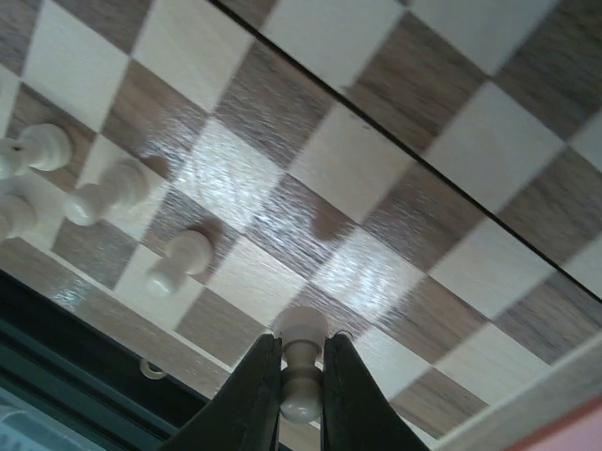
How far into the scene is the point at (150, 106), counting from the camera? 122 millimetres
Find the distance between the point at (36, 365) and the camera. 224 millimetres
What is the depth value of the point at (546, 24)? 97 millimetres
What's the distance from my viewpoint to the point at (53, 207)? 144 millimetres
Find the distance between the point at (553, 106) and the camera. 104 millimetres
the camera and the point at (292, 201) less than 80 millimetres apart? no
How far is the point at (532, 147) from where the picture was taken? 109 millimetres
